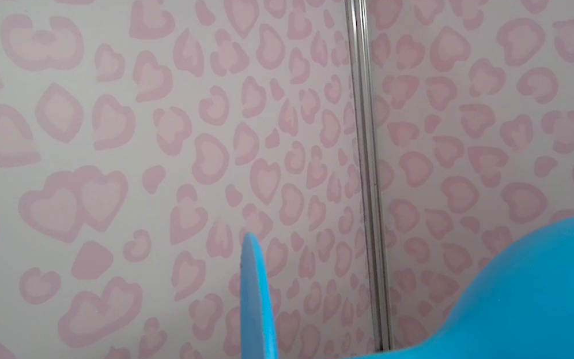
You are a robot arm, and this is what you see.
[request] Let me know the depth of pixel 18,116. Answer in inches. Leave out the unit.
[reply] 15.9
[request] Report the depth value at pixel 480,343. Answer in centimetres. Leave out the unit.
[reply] 10.8
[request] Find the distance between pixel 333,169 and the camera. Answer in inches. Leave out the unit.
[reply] 31.8
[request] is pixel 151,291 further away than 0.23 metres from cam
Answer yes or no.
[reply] yes
